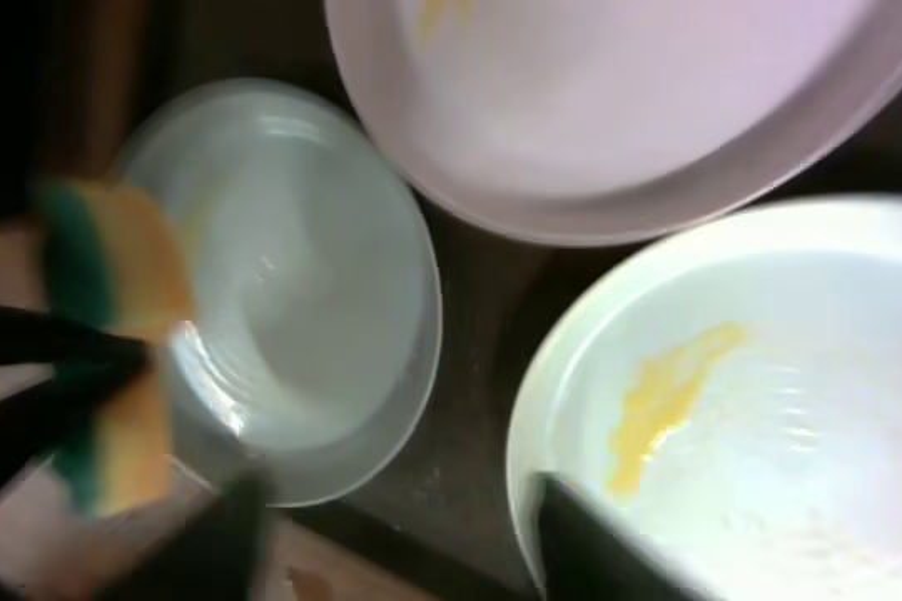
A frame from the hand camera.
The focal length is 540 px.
- Does the right side of the frame lie nearer to the sponge @ (x=116, y=276) than the left side does?
(A) yes
(B) no
- B
- When adding a border on one side to centre the sponge @ (x=116, y=276), which side gets the border, right or left?
(A) left
(B) right
- A
